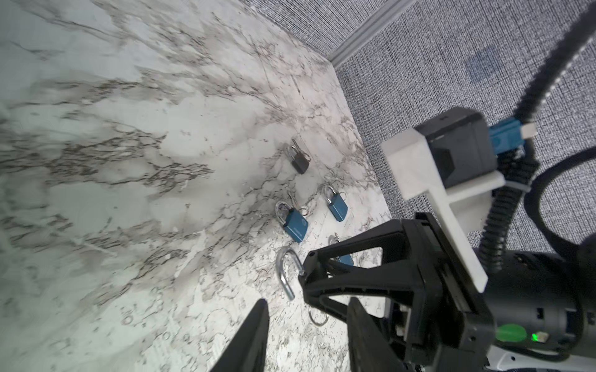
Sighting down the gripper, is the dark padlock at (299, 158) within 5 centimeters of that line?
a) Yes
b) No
a
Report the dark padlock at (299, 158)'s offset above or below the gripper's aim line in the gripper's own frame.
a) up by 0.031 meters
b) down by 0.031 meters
b
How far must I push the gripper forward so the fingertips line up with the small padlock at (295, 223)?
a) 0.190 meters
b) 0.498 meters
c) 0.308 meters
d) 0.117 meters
a
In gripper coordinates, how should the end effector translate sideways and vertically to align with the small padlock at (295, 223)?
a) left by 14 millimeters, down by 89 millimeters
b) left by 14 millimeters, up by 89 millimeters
a
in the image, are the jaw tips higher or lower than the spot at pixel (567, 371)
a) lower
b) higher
b
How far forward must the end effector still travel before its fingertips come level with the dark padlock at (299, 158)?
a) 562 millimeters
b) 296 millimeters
b
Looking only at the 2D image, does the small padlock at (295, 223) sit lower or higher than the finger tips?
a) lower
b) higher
b
